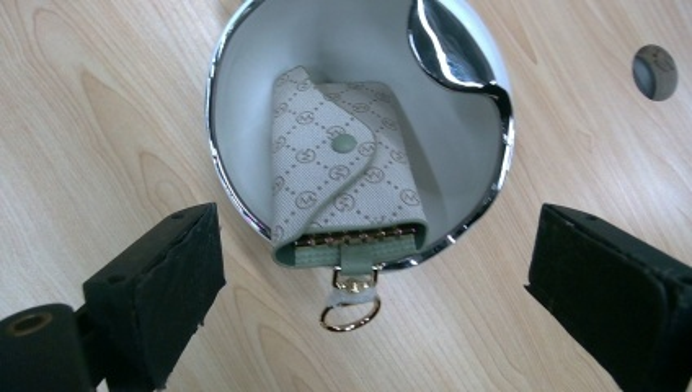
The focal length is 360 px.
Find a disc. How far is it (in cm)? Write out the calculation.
Position in the image: (656, 72)
Endpoints: (655, 44), (655, 100)
Apparent size = 100 - 44 = 56 px
True size ≈ 4.9 cm
Distance from the camera = focal length · true size / apparent size = 360 · 4.9 / 56 = 31.5 cm
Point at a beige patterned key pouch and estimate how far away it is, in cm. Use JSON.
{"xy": [346, 178], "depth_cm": 14.4}
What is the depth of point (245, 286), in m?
0.217
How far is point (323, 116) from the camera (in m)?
0.167
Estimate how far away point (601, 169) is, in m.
0.285
